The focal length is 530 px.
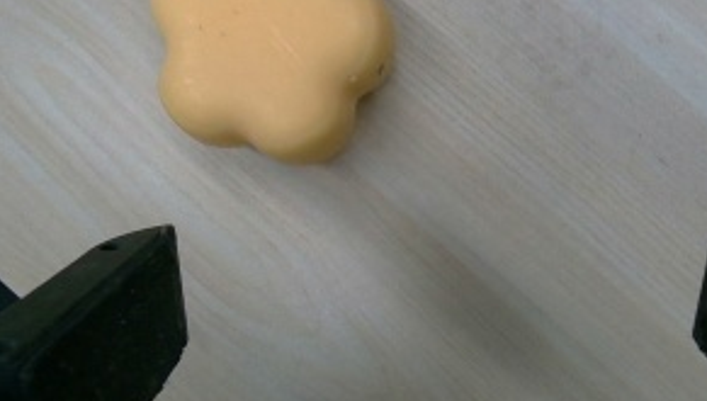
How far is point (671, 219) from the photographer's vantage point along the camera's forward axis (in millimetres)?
149

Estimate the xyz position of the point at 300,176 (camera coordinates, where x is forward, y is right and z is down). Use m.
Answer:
(0.167, -0.016, -0.008)

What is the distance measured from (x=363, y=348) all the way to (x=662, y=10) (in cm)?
13.5

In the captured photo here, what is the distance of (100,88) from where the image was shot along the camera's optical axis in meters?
0.18

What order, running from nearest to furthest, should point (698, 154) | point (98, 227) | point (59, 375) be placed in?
point (59, 375) < point (698, 154) < point (98, 227)

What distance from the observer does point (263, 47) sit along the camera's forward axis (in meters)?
0.13

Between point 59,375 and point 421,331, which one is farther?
point 421,331

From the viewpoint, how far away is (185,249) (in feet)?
0.57

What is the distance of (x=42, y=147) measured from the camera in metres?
0.18

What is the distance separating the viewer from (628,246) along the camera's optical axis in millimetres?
151

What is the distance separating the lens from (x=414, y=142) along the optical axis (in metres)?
0.16

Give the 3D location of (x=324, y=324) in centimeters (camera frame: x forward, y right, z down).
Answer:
(16.7, -0.9, 3.9)

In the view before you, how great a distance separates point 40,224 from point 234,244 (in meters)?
0.07

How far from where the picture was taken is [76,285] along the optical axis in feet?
0.24

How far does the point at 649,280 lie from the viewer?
0.15 meters

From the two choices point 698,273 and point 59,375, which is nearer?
point 59,375

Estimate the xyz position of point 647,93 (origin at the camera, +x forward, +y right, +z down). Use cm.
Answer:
(15.0, 8.7, -3.2)

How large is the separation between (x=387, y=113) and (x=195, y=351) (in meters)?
0.10

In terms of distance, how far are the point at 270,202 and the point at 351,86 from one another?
5.2 centimetres

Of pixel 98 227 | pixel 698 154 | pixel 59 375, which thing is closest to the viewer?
pixel 59 375

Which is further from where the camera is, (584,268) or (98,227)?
(98,227)

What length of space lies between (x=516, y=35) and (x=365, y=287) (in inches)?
3.52
